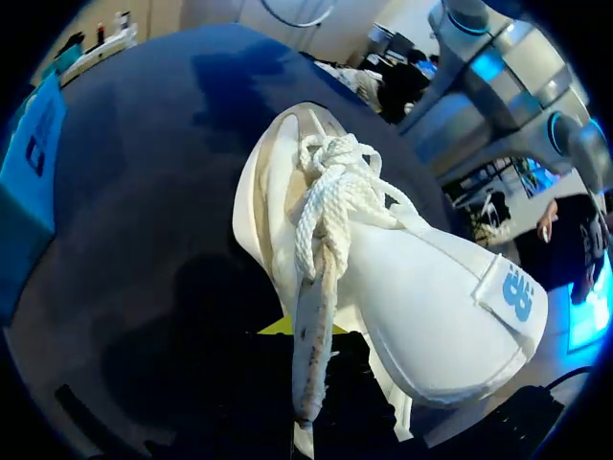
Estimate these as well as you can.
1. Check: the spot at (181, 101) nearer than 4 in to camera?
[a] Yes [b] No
[b]
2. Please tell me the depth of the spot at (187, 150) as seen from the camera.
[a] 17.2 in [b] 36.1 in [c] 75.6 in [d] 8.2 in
[d]
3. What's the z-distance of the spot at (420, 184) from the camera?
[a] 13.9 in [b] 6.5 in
[a]
